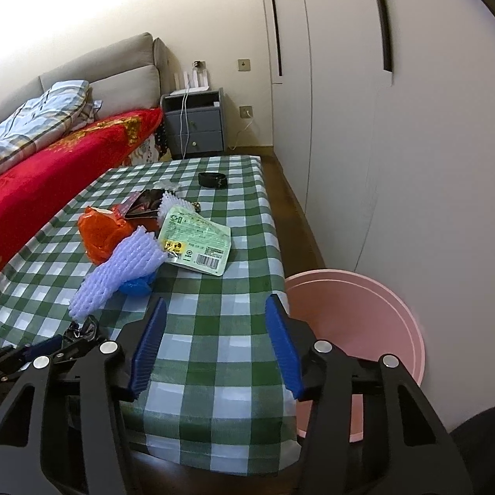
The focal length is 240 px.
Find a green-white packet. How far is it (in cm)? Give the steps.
Pixel: (200, 241)
Opposite edges: (161, 230), (229, 252)
Apparent size = √((229 − 161)² + (252 − 230)²) = 71 px
Actual size ≈ 9.8 cm
Distance = focal length × actual size / apparent size = 240 × 9.8 / 71 = 33.1 cm
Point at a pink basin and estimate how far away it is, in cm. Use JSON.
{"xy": [352, 339], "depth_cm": 35.2}
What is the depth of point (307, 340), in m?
0.08
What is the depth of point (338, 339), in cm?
38.2
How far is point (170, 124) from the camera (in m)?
1.20
